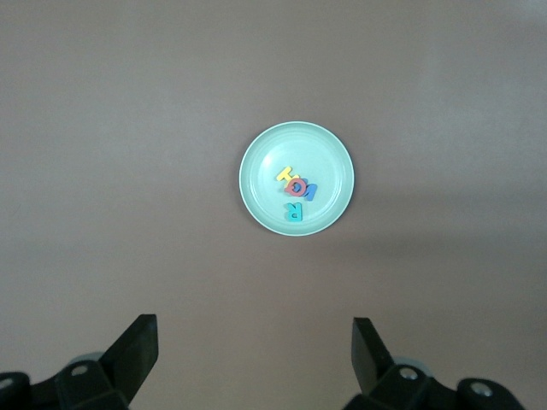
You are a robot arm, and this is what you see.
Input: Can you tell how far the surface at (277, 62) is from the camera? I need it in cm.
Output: Roughly 57.4 centimeters from the viewpoint.
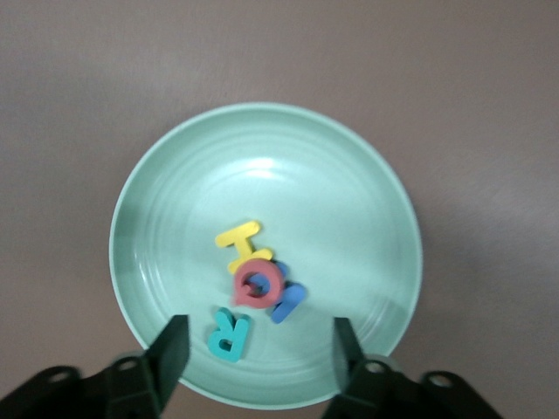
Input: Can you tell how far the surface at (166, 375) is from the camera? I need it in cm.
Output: Roughly 12.6 centimeters from the viewpoint.
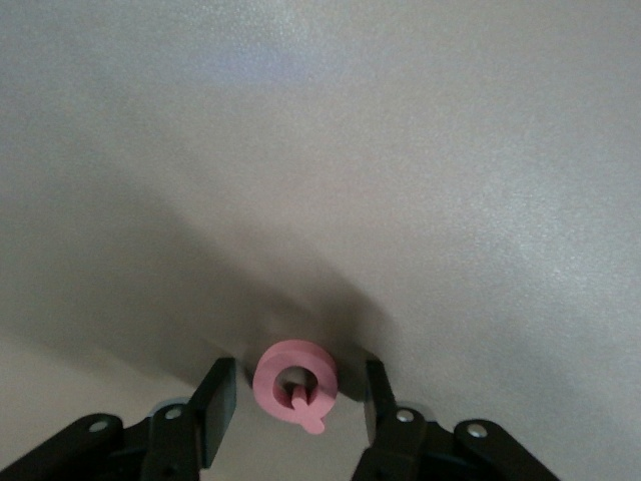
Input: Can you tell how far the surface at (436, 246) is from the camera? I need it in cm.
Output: Roughly 14.0 centimeters from the viewpoint.
